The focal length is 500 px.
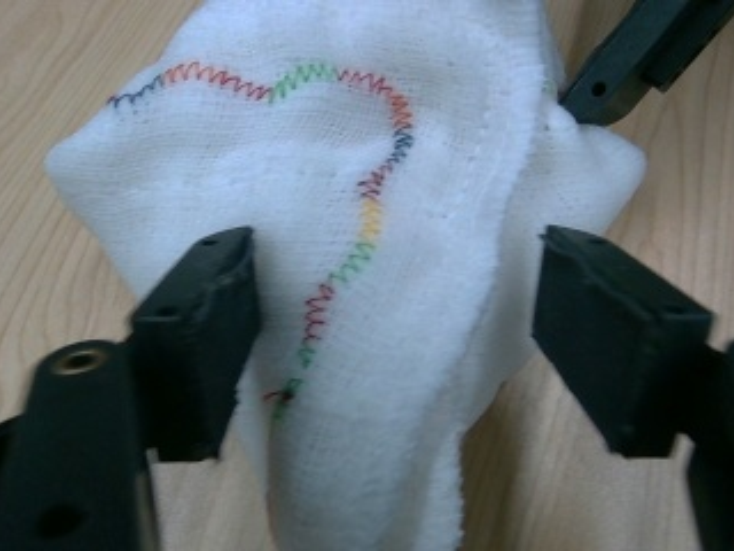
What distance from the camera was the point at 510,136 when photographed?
98mm

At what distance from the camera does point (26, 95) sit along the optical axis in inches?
7.31

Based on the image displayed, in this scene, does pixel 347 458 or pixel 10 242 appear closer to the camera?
pixel 347 458

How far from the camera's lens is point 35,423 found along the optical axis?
0.186 feet

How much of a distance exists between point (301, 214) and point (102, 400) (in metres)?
0.047

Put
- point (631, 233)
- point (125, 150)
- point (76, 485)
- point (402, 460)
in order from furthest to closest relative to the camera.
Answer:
point (631, 233)
point (125, 150)
point (402, 460)
point (76, 485)

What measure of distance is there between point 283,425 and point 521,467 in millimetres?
62

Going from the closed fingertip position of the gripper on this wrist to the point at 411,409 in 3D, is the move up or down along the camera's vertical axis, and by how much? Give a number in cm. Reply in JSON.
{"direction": "down", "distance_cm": 2.0}

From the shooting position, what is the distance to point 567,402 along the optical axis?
120 millimetres

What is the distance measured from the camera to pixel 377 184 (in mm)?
97

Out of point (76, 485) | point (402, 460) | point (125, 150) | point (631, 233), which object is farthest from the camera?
point (631, 233)

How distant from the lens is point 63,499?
0.048 meters

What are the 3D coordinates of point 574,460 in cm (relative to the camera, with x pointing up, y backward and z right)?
(-4.3, -11.4, 4.8)

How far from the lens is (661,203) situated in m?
0.141

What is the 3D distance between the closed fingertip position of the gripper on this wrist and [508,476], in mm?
50

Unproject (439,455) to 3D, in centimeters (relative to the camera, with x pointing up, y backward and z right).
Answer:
(-3.1, -8.5, 1.2)

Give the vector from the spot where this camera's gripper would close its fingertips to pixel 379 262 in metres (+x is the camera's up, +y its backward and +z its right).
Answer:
(0.004, 0.022, -0.007)

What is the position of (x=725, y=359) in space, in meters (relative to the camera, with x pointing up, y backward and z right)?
(-0.011, -0.062, 0.045)

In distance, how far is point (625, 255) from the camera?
0.080 m

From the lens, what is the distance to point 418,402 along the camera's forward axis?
8.1cm

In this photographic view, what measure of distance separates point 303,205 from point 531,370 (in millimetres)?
71

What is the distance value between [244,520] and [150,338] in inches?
2.75

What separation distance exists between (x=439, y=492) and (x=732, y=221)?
4.54 inches

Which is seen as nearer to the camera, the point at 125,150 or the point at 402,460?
the point at 402,460

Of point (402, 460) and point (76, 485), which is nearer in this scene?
point (76, 485)

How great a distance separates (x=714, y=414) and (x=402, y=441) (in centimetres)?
4.3

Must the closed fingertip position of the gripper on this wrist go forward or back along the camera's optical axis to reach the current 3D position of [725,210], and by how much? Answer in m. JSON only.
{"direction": "forward", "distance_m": 0.027}
